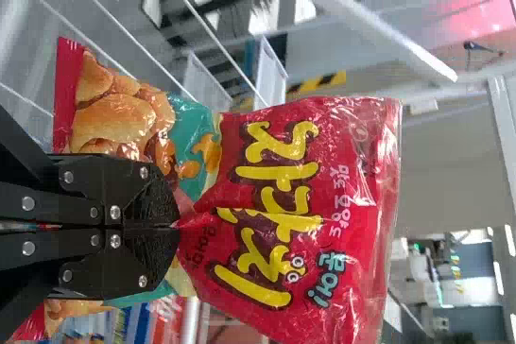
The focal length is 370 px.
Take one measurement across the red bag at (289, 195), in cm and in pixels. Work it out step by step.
Actual span ≈ 13.9 cm
Endpoints: (272, 338), (302, 100)
Span in the image = √((302 - 272)² + (338 - 100)²) = 240 px
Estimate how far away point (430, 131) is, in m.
1.616
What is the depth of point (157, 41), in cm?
180.5
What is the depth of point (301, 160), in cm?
20.5
